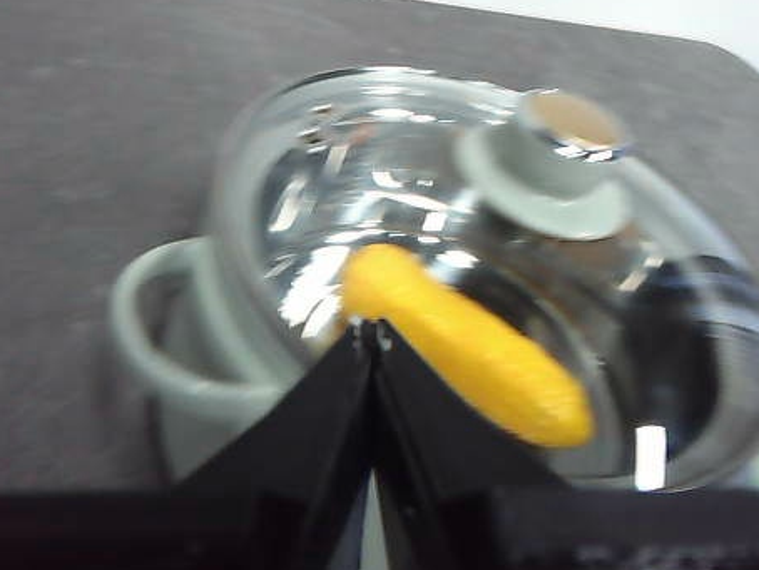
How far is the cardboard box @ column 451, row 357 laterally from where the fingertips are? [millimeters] I can't see the cardboard box here.
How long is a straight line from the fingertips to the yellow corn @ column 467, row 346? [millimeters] 207 millimeters
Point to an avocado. I don't see any avocado in this image.
